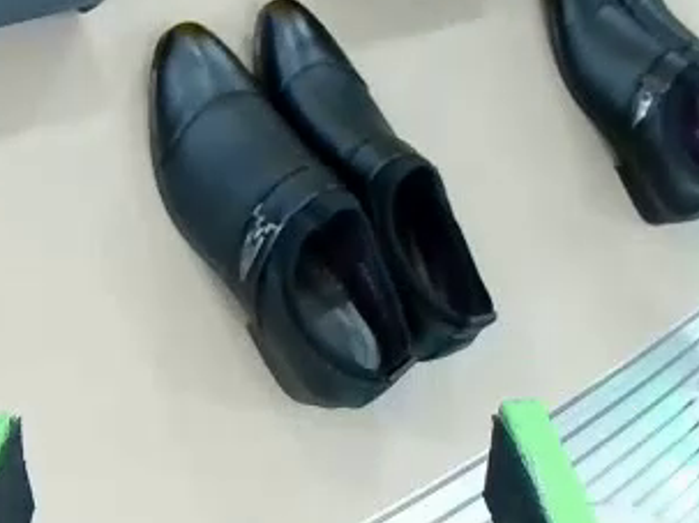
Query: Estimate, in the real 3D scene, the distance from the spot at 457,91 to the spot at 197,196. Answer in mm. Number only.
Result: 271
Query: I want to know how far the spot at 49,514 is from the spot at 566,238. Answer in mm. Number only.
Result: 472
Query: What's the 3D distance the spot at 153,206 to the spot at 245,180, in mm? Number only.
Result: 75
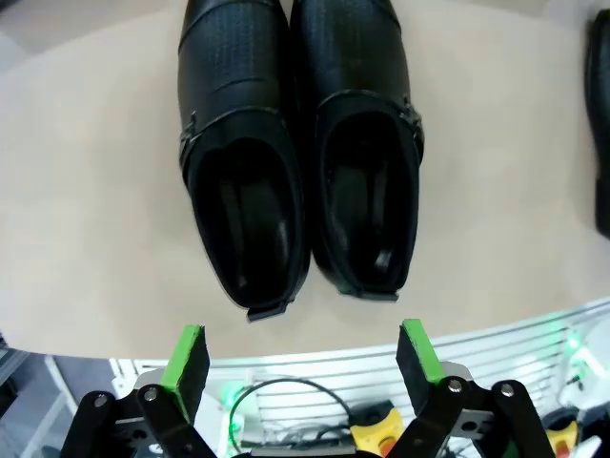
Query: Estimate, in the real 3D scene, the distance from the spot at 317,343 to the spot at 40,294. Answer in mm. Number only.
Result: 305
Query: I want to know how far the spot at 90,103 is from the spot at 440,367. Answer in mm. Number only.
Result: 319
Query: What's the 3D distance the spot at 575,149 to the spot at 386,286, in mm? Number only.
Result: 282
